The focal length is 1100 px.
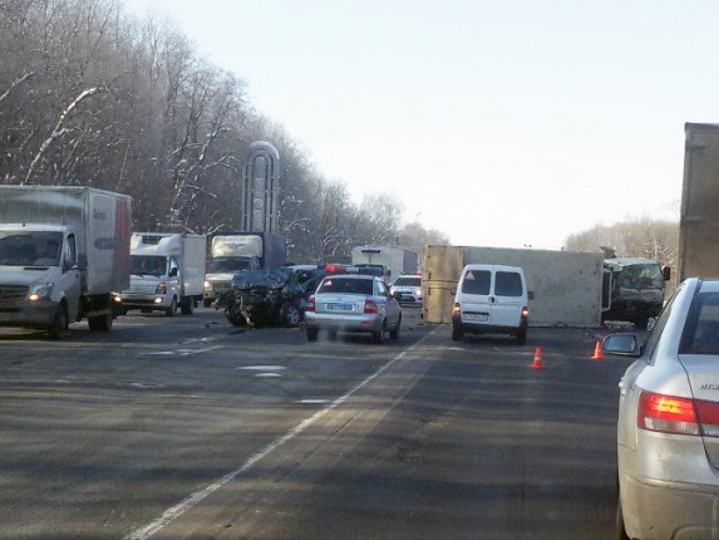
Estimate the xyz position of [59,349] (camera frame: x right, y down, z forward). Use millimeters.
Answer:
(-5609, 1491, 20565)

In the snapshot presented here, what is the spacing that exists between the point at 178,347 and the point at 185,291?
634 inches

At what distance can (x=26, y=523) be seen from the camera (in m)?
6.92

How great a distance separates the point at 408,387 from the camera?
1557 cm

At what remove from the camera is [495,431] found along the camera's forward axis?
11.5 metres

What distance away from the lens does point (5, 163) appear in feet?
140

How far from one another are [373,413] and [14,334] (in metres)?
14.3

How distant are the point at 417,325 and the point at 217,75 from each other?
47.6 meters

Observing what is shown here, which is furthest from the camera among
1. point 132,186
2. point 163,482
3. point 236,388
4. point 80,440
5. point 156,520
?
point 132,186

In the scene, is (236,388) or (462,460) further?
(236,388)

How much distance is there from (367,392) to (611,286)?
949 inches

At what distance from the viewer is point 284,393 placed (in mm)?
14384

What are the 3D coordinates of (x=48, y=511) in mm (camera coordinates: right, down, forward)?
(-2049, 1591, 7241)

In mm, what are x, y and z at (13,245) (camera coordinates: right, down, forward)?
(-7257, -513, 23048)

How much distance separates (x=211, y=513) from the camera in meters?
7.21

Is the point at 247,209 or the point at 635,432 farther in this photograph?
the point at 247,209

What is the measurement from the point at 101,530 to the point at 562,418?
716 centimetres

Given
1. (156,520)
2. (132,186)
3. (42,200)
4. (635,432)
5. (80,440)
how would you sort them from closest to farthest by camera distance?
(635,432) → (156,520) → (80,440) → (42,200) → (132,186)

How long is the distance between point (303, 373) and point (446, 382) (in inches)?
90.5

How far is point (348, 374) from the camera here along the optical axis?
1725 cm

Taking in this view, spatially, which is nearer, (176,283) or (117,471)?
(117,471)

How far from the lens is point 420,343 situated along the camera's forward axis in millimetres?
25863

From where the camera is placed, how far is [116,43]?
2638 inches
